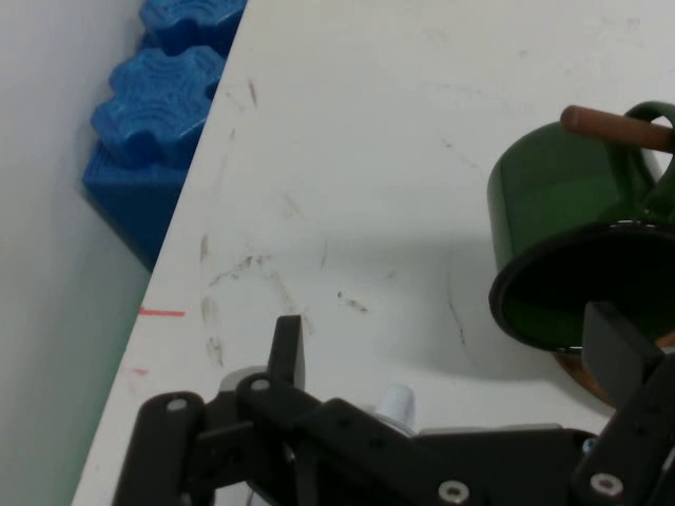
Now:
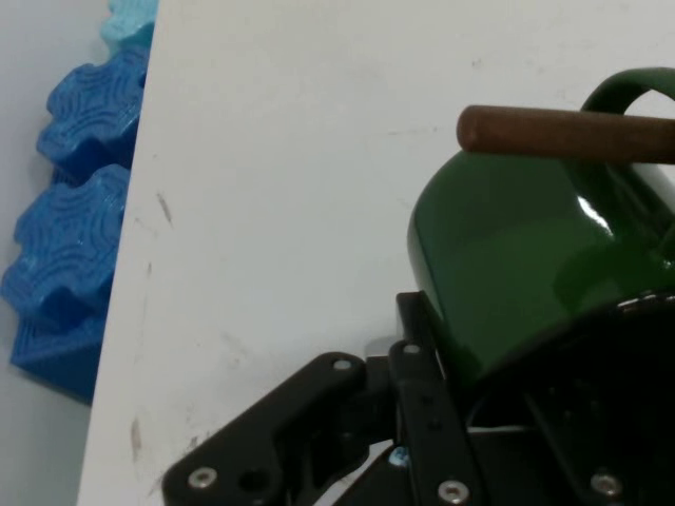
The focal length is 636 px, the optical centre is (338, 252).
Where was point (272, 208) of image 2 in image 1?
[340, 115]
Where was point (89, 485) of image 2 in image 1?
[162, 270]
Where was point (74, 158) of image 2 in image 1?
[171, 31]
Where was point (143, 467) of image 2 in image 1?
[207, 267]
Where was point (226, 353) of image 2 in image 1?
[284, 208]
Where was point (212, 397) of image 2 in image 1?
[268, 234]
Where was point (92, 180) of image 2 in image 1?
[186, 54]
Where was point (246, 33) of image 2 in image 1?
out of view
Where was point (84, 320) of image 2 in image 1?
[152, 165]
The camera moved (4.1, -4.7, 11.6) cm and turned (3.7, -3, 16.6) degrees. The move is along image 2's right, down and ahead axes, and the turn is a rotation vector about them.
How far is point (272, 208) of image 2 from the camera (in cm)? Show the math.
Match in image 1: (340, 115)
Lens distortion: small
With the camera's turn undone = (340, 115) rotated by (-3.7, 3, -16.6) degrees = (340, 157)
Shift in x = 340 - 272 = 68 px
Pixels from centre = 340 - 338 = 2 px
Depth = (focal length * move right - pixels from centre * move ahead) / shift = (636 * 4.1 - 2 * 11.6) / 68 = (2607.6 - 23.2) / 68 = 2584.4 / 68 = 38.0 cm
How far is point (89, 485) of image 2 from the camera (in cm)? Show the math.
Match in image 1: (162, 270)
Lens distortion: small
With the camera's turn undone = (162, 270) rotated by (-3.7, 3, -16.6) degrees = (214, 355)
Shift in y = 355 - 485 = -130 px
Pixels from centre = 355 - 252 = 103 px
Depth = (focal length * move down - pixels from centre * move ahead) / shift = (636 * (-4.7) - 103 * 11.6) / (-130) = (-2989.2 - 1194.8) / (-130) = -4184 / (-130) = 32.2 cm
